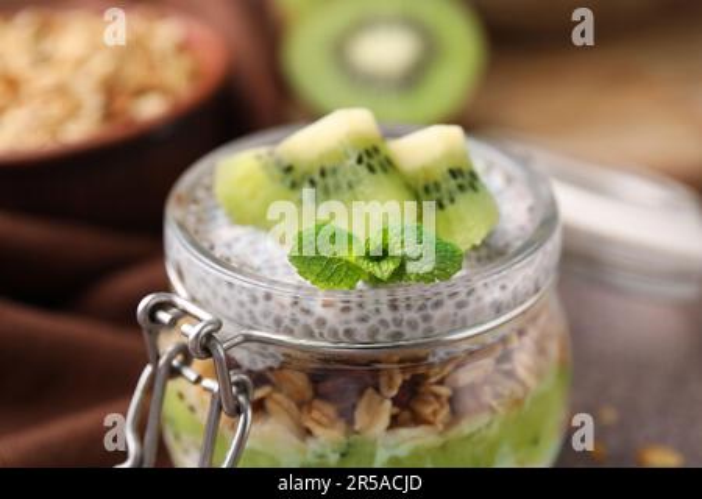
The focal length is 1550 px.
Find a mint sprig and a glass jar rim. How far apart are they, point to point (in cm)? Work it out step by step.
Mint sprig: pixel (373, 256), depth ≈ 30.6 cm
Glass jar rim: pixel (356, 295), depth ≈ 30.9 cm
Offset in the image plane ≈ 0.8 cm
Depth offset = 30.9 - 30.6 = 0.3 cm
Total distance = sqrt(offset in the image plane^2 + depth offset^2) = sqrt(0.8^2 + 0.3^2) = 0.9 cm
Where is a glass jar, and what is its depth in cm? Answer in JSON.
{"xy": [378, 343], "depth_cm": 31.2}
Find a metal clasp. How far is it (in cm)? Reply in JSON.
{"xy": [180, 365], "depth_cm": 32.4}
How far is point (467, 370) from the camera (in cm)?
32.4
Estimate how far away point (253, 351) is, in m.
0.320
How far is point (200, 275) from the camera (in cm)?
32.3
